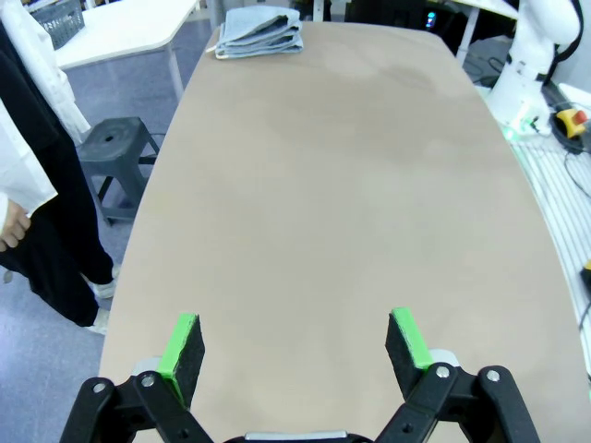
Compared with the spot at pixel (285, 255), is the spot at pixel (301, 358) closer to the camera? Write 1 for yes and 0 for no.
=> 1
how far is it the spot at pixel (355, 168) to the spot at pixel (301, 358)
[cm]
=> 27.0
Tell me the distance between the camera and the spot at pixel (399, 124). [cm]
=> 52.2
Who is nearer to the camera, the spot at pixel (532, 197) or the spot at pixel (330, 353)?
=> spot at pixel (330, 353)
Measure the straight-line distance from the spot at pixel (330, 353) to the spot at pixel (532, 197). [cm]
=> 40.4
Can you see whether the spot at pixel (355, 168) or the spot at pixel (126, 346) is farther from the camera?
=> spot at pixel (355, 168)
